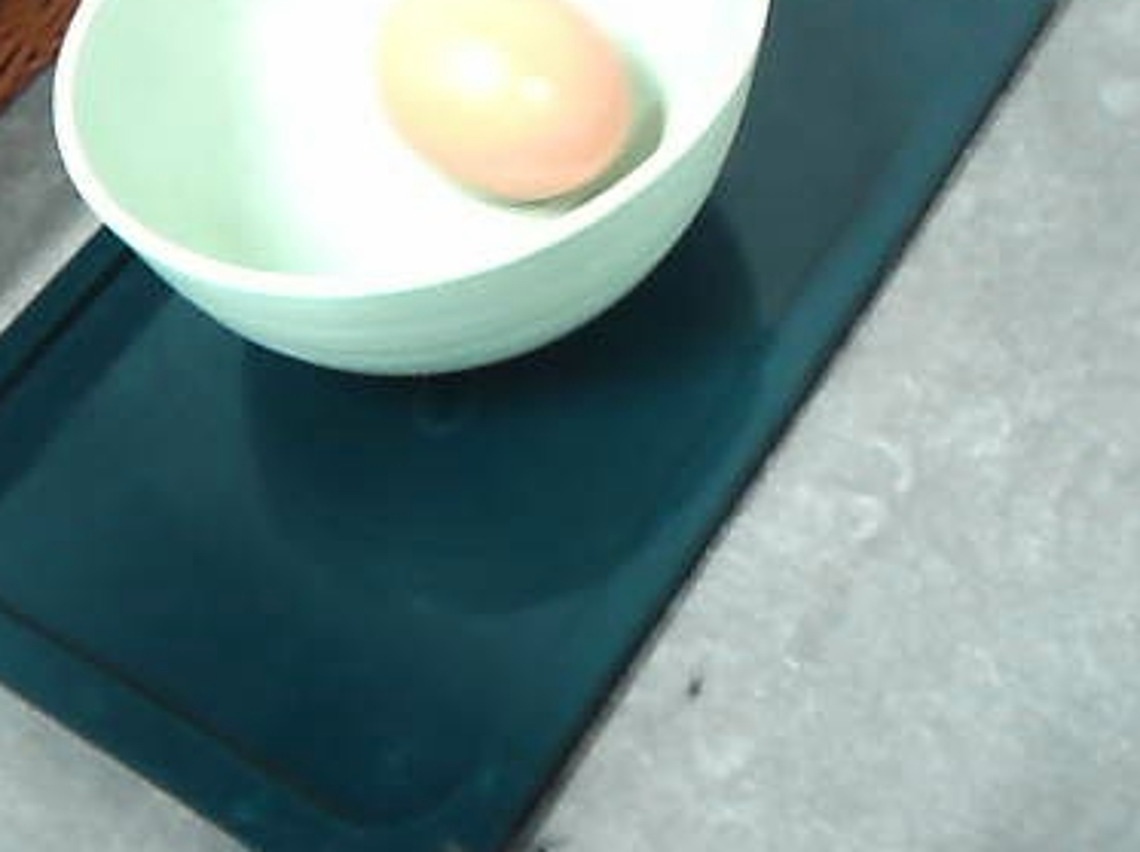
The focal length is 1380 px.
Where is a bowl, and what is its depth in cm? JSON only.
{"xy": [221, 123], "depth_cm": 29.0}
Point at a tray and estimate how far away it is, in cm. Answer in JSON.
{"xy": [343, 609], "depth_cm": 26.2}
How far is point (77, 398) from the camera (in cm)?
30.1
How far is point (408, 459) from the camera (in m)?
0.277
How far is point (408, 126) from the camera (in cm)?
28.9
